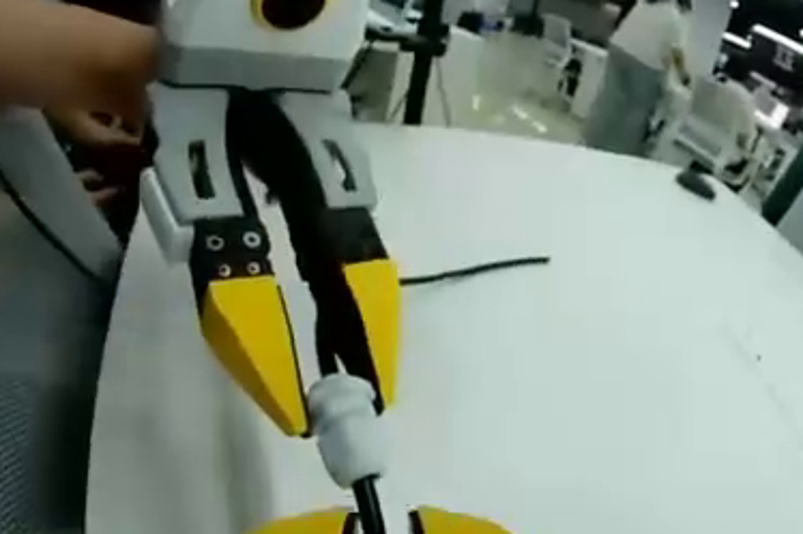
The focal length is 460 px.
Query: Give your best guess for how wide the gland @ (344, 429) is.
Result: That'd be about 19 millimetres.
